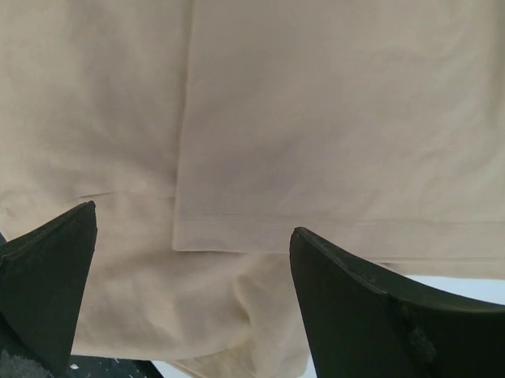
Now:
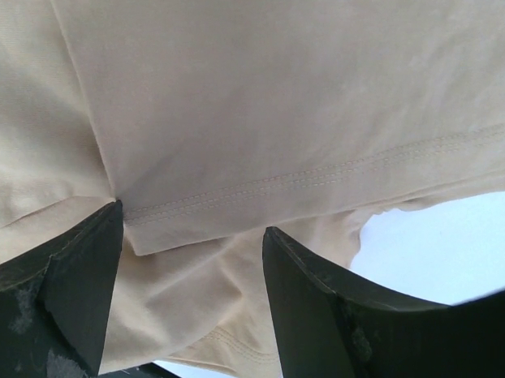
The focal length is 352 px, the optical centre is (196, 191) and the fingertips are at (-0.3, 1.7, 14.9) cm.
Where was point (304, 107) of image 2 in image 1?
[331, 170]
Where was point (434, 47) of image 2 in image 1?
[422, 155]
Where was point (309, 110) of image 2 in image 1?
[334, 173]
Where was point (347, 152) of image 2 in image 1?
[351, 212]
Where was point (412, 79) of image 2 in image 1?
[405, 172]
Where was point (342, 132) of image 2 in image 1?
[354, 195]
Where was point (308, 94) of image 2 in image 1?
[335, 161]
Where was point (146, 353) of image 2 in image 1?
[162, 348]
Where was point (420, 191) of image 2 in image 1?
[394, 258]
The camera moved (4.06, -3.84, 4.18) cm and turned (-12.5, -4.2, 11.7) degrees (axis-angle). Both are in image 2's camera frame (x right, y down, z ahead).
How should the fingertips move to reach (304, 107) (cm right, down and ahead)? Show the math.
In image 1: (331, 170)
Lens distortion: small
Corrected for the turn = (331, 170) rotated by (12.5, 4.2, -11.7) degrees = (353, 57)
Disparity in y = 57 - 107 = -50 px
Pixels from centre = 57 - 191 = -134 px
Depth = (focal length * move down - pixels from centre * move ahead) / disparity = (352 * (-3.84) - (-134) * 4.18) / (-50) = (-1351.68 - (-560.12)) / (-50) = -791.56 / (-50) = 15.8 cm
Right of the camera = (x - centre x) * depth / focal length = (304 - 196) * 15.8 / 352 = 4.8 cm
Down from the camera = (y - centre y) * depth / focal length = (107 - 191) * 15.8 / 352 = -3.8 cm
Offset = (right, down, depth) - fingertips = (4.8, -3.8, 15.8) - (-0.3, 1.7, 14.9) = (5.1, -5.5, 0.9) cm
Would closing now pinch that exact spot? no
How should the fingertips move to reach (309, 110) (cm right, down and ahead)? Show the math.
In image 1: (334, 173)
Lens distortion: small
Corrected for the turn = (334, 173) rotated by (12.5, 4.2, -11.7) degrees = (356, 59)
Disparity in y = 59 - 110 = -51 px
Pixels from centre = 59 - 191 = -132 px
Depth = (focal length * move down - pixels from centre * move ahead) / disparity = (352 * (-3.84) - (-132) * 4.18) / (-51) = (-1351.68 - (-551.76)) / (-51) = -799.92 / (-51) = 15.7 cm
Right of the camera = (x - centre x) * depth / focal length = (309 - 196) * 15.7 / 352 = 5.0 cm
Down from the camera = (y - centre y) * depth / focal length = (110 - 191) * 15.7 / 352 = -3.6 cm
Offset = (right, down, depth) - fingertips = (5.0, -3.6, 15.7) - (-0.3, 1.7, 14.9) = (5.3, -5.3, 0.8) cm
Would closing now pinch that exact spot? no
